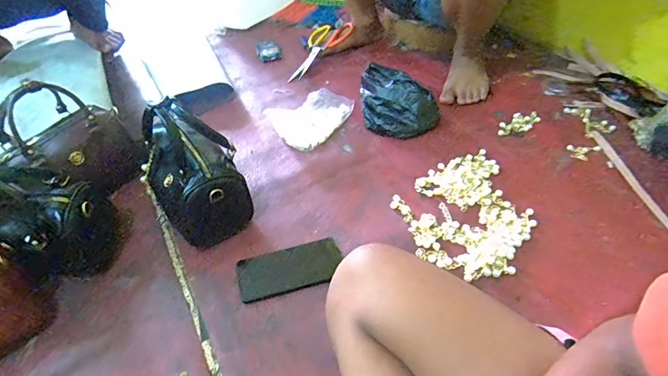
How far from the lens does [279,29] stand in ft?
4.08

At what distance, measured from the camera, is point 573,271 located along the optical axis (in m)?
0.66

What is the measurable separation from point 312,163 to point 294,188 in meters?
0.08

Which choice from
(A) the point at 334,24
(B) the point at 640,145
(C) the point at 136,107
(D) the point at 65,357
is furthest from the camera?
(A) the point at 334,24

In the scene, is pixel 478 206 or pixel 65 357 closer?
pixel 65 357

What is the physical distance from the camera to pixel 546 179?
0.82 meters

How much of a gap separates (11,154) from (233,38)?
28.27 inches

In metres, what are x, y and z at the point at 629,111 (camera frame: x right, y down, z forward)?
(0.682, -0.179, 0.946)

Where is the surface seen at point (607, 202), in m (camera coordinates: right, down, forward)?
(0.511, 0.025, 0.770)

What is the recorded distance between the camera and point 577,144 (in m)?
0.88

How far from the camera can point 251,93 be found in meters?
1.05

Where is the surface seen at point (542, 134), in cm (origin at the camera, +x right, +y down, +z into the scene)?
(46.5, -12.1, 90.7)

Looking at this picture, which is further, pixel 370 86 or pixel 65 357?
pixel 370 86

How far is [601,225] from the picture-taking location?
0.73 metres

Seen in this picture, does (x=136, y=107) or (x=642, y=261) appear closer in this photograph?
(x=642, y=261)

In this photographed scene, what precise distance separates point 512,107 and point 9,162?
1.05m

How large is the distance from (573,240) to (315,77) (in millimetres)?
718

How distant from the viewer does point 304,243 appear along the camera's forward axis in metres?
0.70

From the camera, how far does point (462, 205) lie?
0.74m

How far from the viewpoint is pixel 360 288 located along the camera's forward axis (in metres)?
0.47

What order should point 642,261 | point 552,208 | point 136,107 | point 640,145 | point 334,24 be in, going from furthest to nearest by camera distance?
point 334,24 > point 136,107 > point 640,145 > point 552,208 > point 642,261

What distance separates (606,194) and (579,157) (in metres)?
0.10

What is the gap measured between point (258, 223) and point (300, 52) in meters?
0.69
